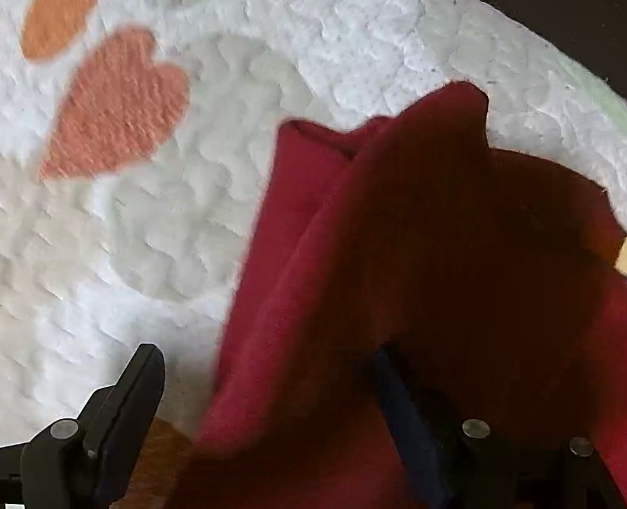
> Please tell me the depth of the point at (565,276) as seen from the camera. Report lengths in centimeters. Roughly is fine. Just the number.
14
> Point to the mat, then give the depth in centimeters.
(70,247), 15cm
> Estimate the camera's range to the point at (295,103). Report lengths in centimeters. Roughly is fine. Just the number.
16
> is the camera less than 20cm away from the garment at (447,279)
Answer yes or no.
yes
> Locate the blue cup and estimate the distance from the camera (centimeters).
can't see any blue cup
